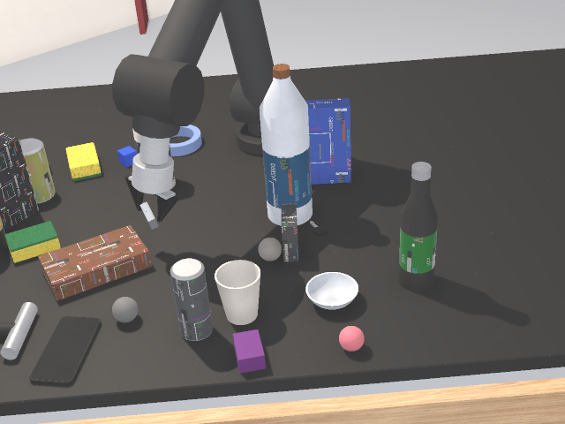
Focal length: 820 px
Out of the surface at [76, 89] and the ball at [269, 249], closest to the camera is the ball at [269, 249].
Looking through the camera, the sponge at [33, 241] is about 5.0 ft away.
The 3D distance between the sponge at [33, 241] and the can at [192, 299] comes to 1.4 ft.
